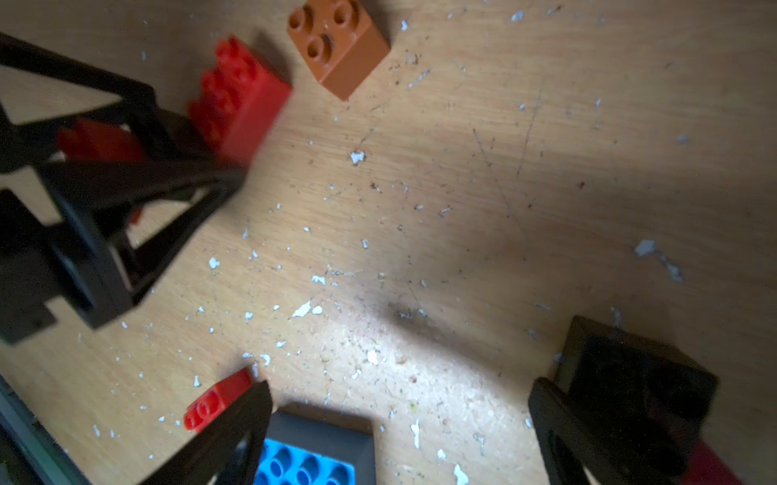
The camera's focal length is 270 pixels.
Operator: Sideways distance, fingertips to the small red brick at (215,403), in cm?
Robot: 9.8 cm left
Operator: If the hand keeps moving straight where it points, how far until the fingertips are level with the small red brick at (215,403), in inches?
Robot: About 1.3 in
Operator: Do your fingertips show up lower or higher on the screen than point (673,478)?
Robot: Higher
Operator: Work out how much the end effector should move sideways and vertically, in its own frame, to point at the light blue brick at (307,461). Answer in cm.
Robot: 4.0 cm left, 5.4 cm down
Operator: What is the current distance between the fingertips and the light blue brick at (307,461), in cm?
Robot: About 6.7 cm
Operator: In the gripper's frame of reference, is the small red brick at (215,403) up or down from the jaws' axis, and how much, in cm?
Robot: 5.3 cm down
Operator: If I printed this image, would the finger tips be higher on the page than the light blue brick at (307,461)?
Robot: Yes
